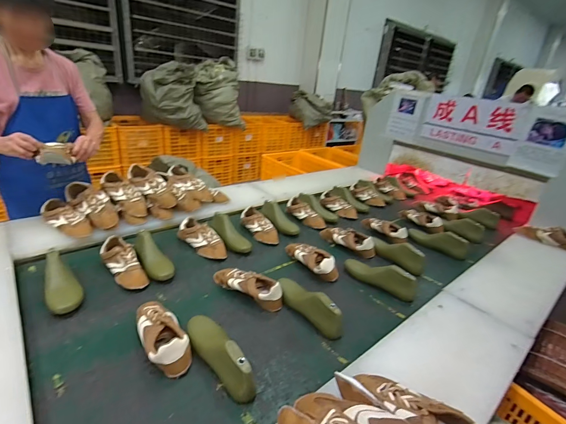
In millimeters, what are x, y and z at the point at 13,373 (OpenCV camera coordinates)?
(-512, 309, 586)

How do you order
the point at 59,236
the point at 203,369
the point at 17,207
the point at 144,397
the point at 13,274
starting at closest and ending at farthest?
the point at 144,397
the point at 203,369
the point at 13,274
the point at 59,236
the point at 17,207

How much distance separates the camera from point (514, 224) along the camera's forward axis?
6.199 feet

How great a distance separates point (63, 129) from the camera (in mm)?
1250

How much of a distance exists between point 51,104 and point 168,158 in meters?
0.599

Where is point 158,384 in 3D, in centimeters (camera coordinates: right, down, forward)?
(-25.8, 35.9, 64.0)

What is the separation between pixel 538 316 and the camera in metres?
1.017

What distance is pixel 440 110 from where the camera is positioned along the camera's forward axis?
178.6cm

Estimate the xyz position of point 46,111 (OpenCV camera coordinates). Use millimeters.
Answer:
(-916, -391, 1192)

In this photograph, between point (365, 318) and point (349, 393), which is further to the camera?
point (365, 318)

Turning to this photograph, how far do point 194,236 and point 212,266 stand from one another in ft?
0.464

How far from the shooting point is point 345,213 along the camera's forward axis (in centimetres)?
150.0

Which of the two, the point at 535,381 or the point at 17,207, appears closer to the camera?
the point at 535,381

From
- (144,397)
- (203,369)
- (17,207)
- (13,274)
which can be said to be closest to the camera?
(144,397)

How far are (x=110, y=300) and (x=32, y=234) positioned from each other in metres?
0.417

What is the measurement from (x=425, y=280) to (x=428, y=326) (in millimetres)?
334

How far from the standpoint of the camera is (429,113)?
1.841 m

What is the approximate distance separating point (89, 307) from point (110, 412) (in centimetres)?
33.4

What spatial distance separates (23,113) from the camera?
1141 mm

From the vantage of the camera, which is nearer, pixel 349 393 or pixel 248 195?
pixel 349 393

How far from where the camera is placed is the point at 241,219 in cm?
130.3

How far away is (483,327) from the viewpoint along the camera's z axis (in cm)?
84.3

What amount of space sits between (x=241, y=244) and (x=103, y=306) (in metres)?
0.469
